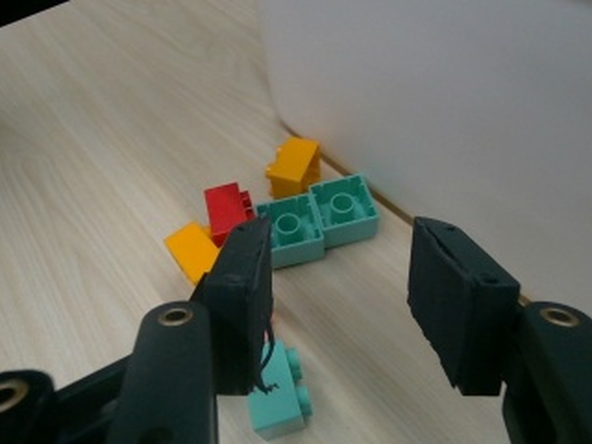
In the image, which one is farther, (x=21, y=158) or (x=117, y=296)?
(x=21, y=158)

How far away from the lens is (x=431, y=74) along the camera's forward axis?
149 mm

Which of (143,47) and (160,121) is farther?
(143,47)

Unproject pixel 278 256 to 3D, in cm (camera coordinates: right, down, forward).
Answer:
(-0.9, 1.8, 20.9)

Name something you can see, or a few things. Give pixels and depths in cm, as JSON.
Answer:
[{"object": "long teal brick", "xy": [317, 222], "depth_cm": 21.1}, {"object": "red brick", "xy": [226, 208], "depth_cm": 21.1}, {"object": "small teal brick", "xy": [280, 396], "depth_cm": 15.6}]

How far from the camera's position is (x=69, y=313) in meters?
0.22

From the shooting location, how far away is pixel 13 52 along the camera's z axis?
37.5cm

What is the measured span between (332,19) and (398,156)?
2.75 inches

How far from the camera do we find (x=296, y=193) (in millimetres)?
227

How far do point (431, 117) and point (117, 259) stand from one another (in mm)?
186

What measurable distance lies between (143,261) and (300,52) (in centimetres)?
14.5

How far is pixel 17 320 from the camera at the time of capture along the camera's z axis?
0.22m

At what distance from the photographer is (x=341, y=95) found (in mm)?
202

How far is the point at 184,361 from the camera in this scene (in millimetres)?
59

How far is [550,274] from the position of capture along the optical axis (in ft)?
0.56

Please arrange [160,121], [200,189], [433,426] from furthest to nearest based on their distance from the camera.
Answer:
[160,121] > [200,189] > [433,426]

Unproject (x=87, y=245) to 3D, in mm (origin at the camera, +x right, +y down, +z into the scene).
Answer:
(-125, 14, 243)

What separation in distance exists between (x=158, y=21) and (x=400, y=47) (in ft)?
1.05
